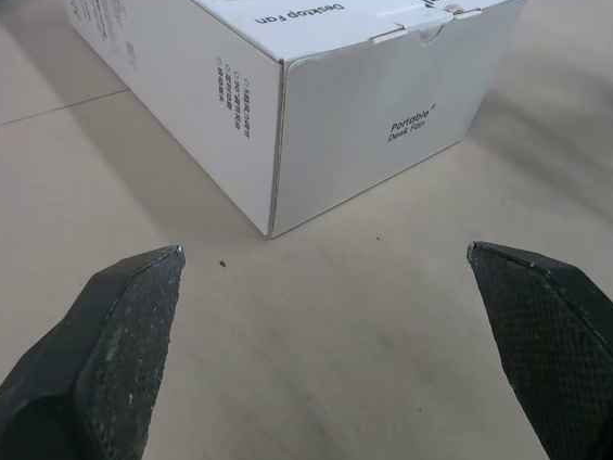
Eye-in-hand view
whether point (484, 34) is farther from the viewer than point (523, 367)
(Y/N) Y
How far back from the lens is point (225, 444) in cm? Its depth is about 13.8 cm.
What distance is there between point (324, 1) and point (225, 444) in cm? Best guess: 17.1 cm.
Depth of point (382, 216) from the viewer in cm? Approximately 22.2 cm.
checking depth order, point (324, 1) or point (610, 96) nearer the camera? That's point (324, 1).
